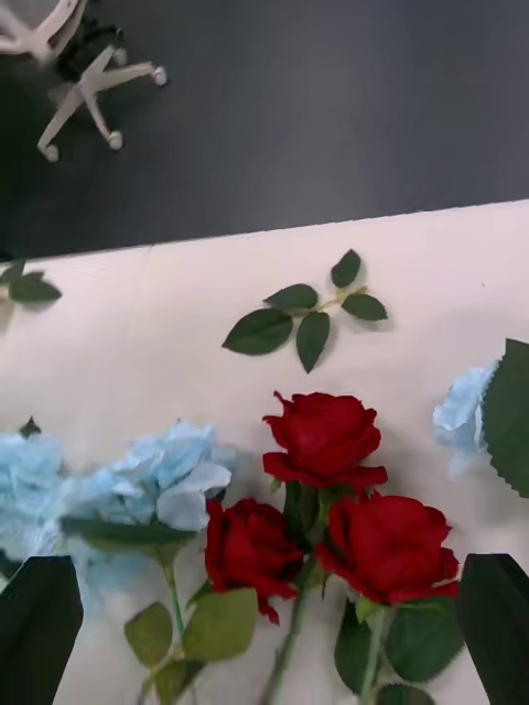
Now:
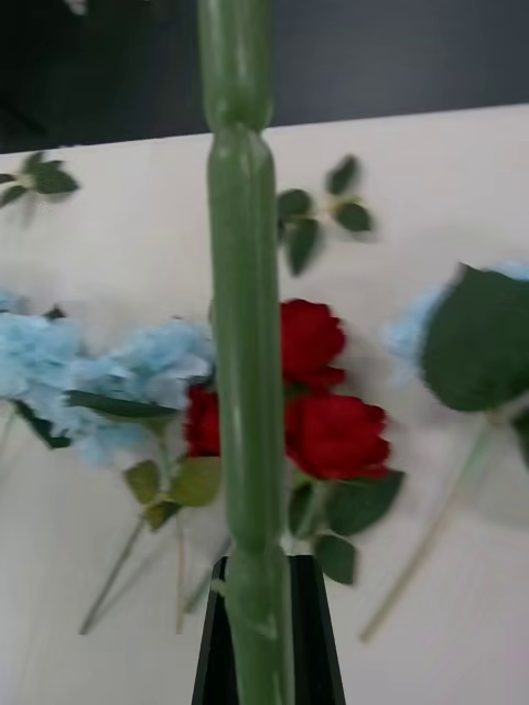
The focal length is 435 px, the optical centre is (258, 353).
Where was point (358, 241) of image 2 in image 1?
[373, 332]
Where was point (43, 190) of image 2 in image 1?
[21, 299]
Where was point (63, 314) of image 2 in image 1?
[39, 429]
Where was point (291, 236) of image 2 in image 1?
[301, 329]
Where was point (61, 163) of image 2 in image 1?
[43, 273]
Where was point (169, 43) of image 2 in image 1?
[137, 180]
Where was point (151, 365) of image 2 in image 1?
[161, 478]
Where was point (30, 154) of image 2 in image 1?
[8, 267]
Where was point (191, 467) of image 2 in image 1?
[214, 608]
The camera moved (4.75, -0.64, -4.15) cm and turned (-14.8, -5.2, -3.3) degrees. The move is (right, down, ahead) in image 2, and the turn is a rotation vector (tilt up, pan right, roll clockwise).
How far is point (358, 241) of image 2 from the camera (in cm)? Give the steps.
Same point in image 1: (373, 332)
Lens distortion: small
Without the rotation = (373, 332) rotated by (14.8, 5.2, 3.3) degrees = (428, 221)
Disparity in x = 428 − 358 = 70 px
Pixels from centre = 428 − 258 = 170 px
Depth = (focal length × move right − pixels from centre × move ahead) ÷ disparity = (435 × 4.75 − 170 × (-4.15)) ÷ 70 = (2066.25 − (-705.5)) ÷ 70 = 2771.75 ÷ 70 = 39.6 cm
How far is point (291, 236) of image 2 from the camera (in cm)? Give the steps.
Same point in image 1: (301, 329)
Lens distortion: small
Without the rotation = (301, 329) rotated by (14.8, 5.2, 3.3) degrees = (349, 215)
Disparity in x = 349 − 291 = 58 px
Pixels from centre = 349 − 258 = 91 px
Depth = (focal length × move right − pixels from centre × move ahead) ÷ disparity = (435 × 4.75 − 91 × (-4.15)) ÷ 58 = (2066.25 − (-377.65)) ÷ 58 = 2443.9 ÷ 58 = 42.1 cm
